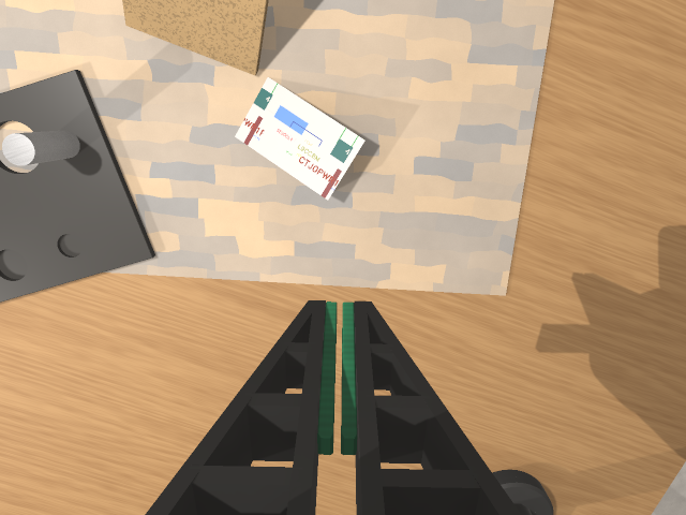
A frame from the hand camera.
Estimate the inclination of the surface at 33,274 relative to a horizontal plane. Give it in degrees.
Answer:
0
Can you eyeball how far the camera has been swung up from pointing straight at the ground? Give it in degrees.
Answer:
16
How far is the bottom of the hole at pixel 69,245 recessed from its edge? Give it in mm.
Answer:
4
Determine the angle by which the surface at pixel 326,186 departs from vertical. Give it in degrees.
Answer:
72
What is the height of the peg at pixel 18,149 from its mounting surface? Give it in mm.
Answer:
68
